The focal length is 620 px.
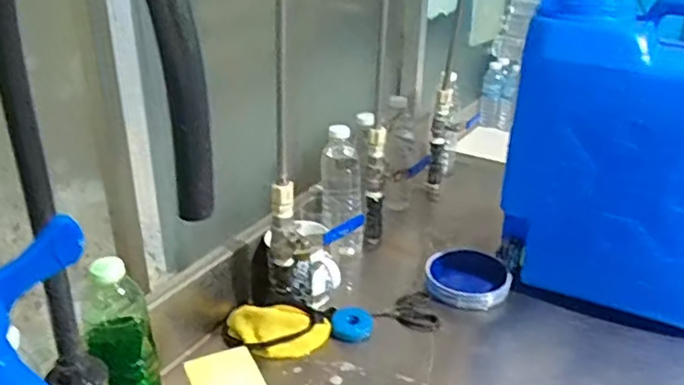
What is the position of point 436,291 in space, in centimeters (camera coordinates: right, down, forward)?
(13.4, 13.9, 87.3)

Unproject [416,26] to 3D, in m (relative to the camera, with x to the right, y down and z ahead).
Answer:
(0.153, -0.341, 1.263)

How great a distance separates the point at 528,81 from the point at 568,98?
6.7cm

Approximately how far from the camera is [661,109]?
0.705m

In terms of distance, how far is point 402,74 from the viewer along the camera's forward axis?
4.234 ft

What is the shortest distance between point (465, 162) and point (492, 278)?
42.3 cm

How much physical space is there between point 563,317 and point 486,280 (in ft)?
0.390

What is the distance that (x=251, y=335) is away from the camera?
30.06 inches

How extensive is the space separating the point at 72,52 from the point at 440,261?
583mm

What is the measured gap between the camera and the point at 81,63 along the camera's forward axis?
2.306ft

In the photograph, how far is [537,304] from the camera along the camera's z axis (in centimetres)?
87.7

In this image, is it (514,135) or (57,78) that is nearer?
(57,78)

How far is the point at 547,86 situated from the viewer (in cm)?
80.0

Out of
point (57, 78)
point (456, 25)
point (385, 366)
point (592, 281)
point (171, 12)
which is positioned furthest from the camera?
point (456, 25)

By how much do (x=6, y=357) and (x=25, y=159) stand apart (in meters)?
0.234

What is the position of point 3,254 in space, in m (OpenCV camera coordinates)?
(-0.373, 0.068, 0.680)

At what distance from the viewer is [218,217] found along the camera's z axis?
890 mm

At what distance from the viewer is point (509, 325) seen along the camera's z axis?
837mm

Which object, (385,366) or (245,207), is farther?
(245,207)

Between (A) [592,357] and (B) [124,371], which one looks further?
(A) [592,357]

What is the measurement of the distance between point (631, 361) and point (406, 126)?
0.505m

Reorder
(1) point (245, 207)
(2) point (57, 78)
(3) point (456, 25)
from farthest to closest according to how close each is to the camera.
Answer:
(3) point (456, 25), (1) point (245, 207), (2) point (57, 78)

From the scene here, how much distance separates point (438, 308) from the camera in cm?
86.4
